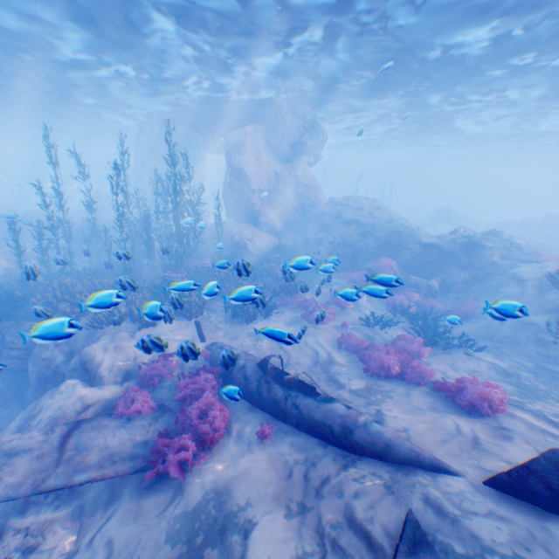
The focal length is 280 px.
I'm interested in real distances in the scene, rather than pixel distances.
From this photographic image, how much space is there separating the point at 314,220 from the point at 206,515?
19152mm

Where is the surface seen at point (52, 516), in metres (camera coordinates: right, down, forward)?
(-4.40, 4.60, 5.42)

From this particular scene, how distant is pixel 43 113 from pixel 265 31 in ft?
101

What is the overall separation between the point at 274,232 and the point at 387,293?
17016 millimetres

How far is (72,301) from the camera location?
1198 cm

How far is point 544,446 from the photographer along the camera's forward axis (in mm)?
5344

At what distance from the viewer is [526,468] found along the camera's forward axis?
3.90 metres

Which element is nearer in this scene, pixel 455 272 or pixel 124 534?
pixel 124 534

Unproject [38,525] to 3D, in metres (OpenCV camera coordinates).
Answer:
(-4.48, 4.58, 5.20)

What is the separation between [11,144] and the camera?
58.0 m

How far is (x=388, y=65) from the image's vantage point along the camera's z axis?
1180cm

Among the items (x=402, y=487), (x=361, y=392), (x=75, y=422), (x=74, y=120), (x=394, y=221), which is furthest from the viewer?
(x=74, y=120)

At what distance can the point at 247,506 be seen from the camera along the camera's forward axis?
4.75 m

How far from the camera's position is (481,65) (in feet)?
49.8

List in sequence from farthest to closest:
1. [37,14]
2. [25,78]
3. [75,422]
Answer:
1. [25,78]
2. [37,14]
3. [75,422]

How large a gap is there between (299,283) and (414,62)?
1359cm

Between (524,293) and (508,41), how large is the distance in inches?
456

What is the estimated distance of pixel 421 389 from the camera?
7.98 meters

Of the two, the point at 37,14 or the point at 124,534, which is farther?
the point at 37,14

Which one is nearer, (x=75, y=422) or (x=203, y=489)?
(x=203, y=489)

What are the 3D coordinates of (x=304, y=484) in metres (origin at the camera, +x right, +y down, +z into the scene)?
(0.45, 3.68, 5.02)

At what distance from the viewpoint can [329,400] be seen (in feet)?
21.4

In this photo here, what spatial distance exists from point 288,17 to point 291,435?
15494 millimetres
